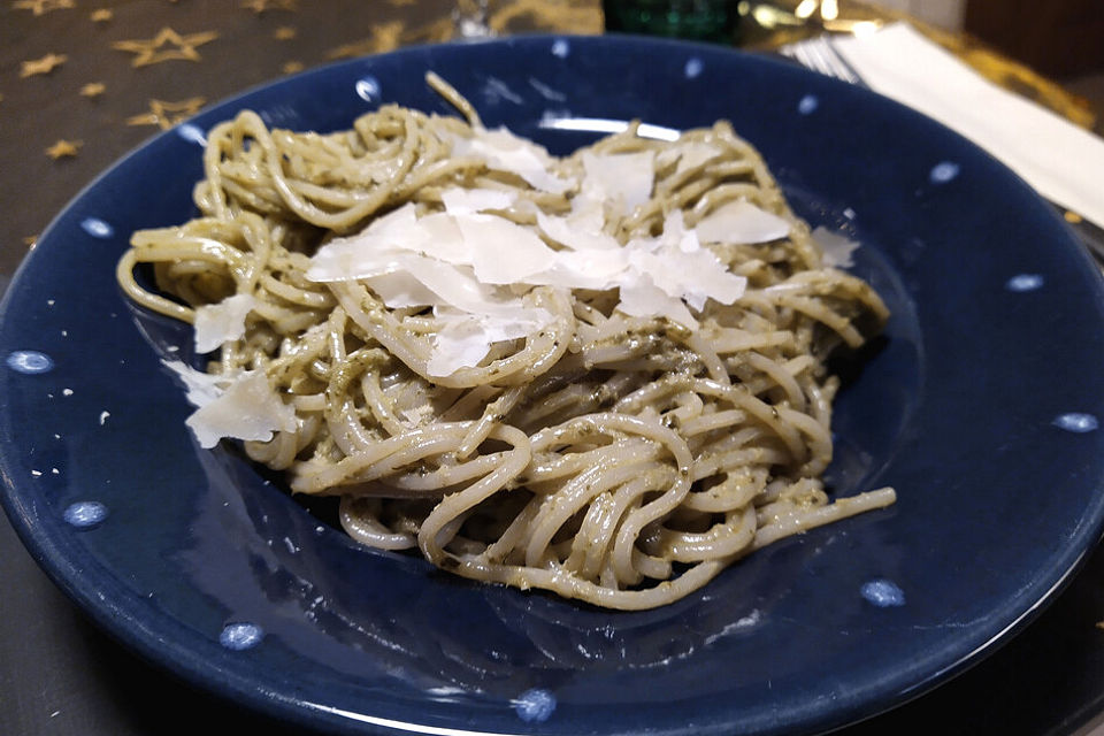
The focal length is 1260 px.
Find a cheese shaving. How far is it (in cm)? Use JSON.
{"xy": [742, 224], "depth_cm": 29.0}
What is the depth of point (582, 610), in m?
0.238
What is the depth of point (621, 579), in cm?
24.4
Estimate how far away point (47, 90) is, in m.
0.382
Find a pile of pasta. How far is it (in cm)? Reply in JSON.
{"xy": [515, 342], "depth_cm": 25.5}
